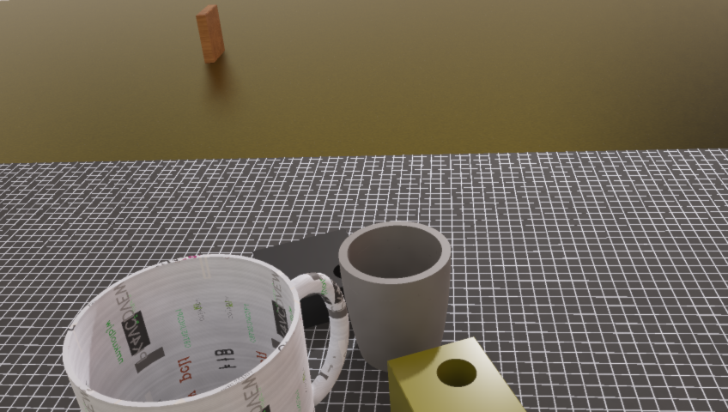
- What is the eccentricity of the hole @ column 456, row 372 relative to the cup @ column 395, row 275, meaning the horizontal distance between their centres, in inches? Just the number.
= 2.9
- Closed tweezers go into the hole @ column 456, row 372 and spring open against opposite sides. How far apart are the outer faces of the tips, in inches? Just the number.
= 0.8
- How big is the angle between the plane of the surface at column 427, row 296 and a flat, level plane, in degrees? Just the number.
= 88
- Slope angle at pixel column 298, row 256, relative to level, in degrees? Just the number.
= 0
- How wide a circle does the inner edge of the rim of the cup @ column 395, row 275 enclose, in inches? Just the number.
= 2.2
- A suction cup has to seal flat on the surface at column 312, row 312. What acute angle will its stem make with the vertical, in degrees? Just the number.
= 90
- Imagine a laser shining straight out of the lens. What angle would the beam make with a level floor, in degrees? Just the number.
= 30
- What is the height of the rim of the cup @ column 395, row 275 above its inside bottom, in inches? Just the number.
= 2.6
